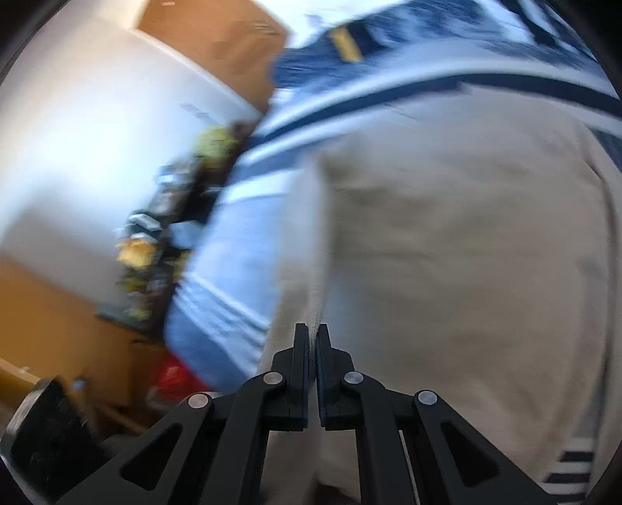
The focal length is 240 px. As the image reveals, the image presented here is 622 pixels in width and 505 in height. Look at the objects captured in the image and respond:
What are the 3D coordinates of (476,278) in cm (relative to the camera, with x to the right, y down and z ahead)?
(15.3, 0.9, 17.6)

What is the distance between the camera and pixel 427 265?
213mm

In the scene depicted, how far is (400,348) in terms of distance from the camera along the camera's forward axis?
0.643 ft

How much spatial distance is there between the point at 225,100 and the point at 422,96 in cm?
231.4

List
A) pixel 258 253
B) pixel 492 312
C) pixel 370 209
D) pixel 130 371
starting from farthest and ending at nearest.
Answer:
pixel 130 371 → pixel 258 253 → pixel 370 209 → pixel 492 312

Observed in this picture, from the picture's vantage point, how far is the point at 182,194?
1.306 meters

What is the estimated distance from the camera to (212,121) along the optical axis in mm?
1816

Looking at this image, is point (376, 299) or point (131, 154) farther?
point (131, 154)

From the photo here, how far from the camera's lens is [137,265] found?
116.4cm

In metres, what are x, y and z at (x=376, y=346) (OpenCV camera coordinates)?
(0.066, 0.075, 0.211)

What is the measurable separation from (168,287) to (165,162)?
107.9 centimetres

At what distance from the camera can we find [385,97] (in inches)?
15.33

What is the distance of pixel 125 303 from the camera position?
1446mm

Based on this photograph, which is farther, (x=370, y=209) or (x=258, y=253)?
(x=258, y=253)

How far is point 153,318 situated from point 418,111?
5.141 ft

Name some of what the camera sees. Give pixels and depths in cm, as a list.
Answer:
- blurred cluttered shelf (163,241): 124.7 cm

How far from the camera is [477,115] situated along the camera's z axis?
21.4 cm

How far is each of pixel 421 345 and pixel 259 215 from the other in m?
0.403
